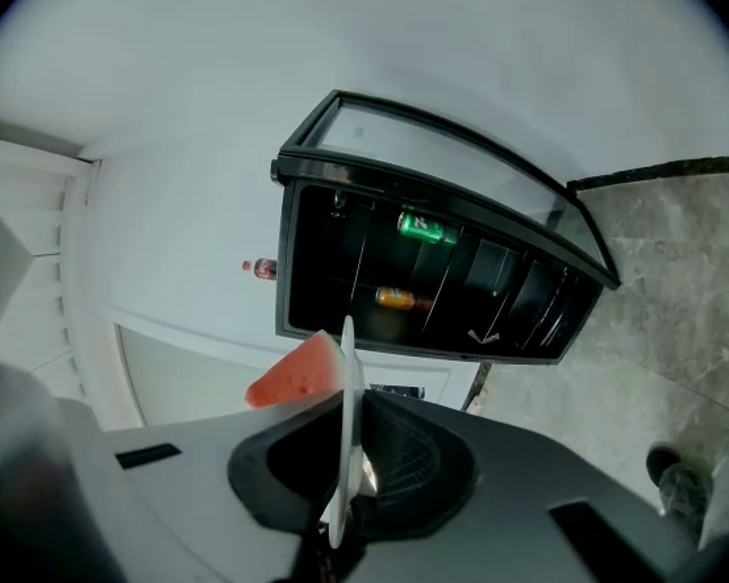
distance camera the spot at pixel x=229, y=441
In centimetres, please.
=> 4.6
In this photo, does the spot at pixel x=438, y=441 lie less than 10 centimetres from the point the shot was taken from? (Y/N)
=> Y.
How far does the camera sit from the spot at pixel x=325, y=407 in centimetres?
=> 8.1
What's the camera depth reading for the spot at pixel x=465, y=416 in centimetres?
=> 6.8
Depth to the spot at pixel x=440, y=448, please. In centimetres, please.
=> 5.7
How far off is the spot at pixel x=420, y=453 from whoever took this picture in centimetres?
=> 6.3
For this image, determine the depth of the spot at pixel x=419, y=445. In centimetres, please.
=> 6.4
